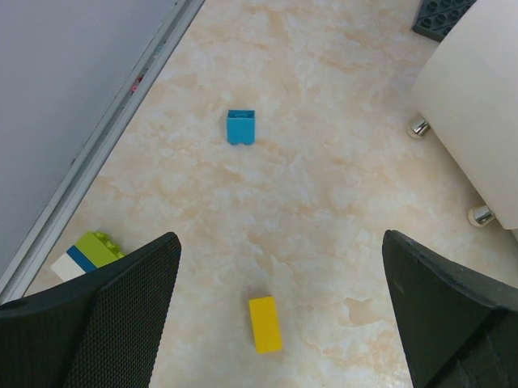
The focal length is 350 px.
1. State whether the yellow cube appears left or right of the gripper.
left
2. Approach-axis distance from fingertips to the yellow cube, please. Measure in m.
0.056
